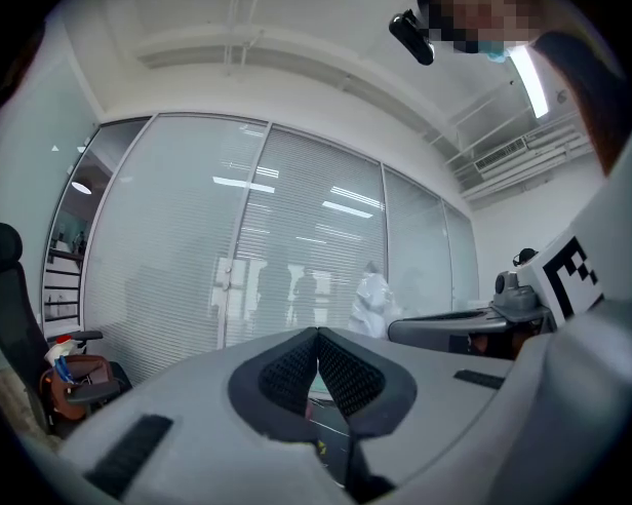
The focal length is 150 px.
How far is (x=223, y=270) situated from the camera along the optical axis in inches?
30.49

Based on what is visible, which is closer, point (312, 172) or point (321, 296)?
point (321, 296)

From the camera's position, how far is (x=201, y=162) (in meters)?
0.82

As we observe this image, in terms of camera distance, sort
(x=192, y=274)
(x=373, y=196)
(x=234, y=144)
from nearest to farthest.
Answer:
(x=192, y=274), (x=234, y=144), (x=373, y=196)

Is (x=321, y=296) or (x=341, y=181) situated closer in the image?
(x=321, y=296)

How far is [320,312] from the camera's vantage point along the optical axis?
918 millimetres

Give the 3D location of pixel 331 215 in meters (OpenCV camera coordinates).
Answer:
(0.113, -0.266, 1.074)

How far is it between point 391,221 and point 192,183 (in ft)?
5.03

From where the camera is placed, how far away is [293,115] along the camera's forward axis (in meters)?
1.16

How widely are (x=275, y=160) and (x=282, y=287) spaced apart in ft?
2.93

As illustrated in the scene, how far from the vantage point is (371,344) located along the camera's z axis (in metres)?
0.07

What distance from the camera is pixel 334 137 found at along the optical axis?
4.117 ft

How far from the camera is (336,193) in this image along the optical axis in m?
1.12

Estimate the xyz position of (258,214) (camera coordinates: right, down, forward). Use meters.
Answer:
(-0.356, -0.237, 0.902)

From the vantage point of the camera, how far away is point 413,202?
144.3 cm

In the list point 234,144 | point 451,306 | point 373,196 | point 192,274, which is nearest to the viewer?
point 192,274

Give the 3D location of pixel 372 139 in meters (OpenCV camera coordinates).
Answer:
(0.638, -1.274, 1.448)

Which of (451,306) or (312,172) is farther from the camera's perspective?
(451,306)

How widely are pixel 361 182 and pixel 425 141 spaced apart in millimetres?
2140

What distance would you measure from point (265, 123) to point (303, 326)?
1.57 metres

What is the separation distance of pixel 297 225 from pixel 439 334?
0.94m

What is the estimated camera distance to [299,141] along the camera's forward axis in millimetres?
1115

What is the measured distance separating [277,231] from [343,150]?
99.6 cm
